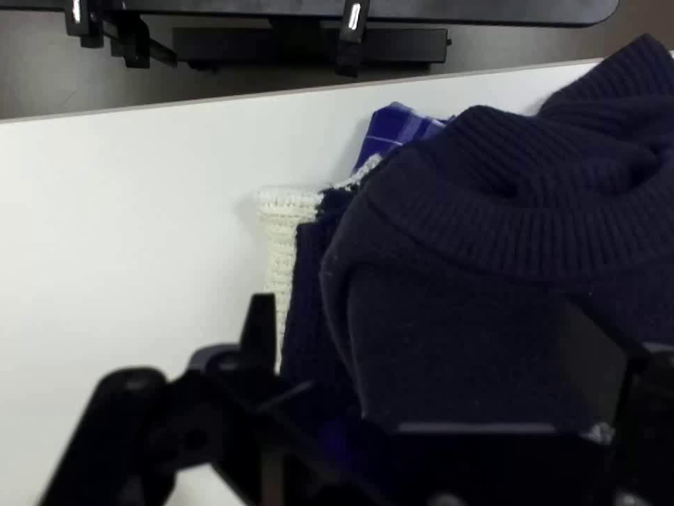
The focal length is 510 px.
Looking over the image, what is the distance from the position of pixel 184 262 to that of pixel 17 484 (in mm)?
244

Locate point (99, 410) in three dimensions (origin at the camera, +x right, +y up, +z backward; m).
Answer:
(-0.046, -0.030, -0.097)

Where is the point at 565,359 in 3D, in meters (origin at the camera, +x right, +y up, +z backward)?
(0.067, -0.031, -0.154)

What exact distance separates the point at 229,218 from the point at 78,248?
0.118 metres

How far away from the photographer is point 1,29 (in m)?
1.124

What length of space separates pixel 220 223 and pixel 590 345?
0.286 metres

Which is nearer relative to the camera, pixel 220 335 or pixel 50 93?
pixel 220 335

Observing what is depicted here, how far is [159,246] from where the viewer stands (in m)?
0.382

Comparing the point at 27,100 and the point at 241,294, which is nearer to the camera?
the point at 241,294

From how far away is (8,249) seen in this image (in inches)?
14.87

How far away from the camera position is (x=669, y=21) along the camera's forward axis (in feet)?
3.695

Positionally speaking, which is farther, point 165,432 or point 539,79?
point 539,79

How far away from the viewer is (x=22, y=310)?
0.388m

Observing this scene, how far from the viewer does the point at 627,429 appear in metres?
0.089

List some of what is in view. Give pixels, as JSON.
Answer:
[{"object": "sweater", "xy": [537, 246]}]

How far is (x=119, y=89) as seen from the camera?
1.146 m

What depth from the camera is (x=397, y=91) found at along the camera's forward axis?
350 millimetres
